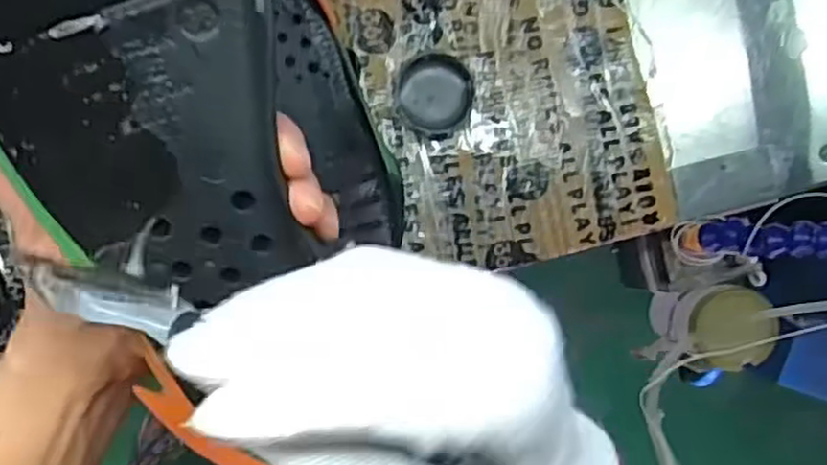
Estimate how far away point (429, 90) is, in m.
0.550
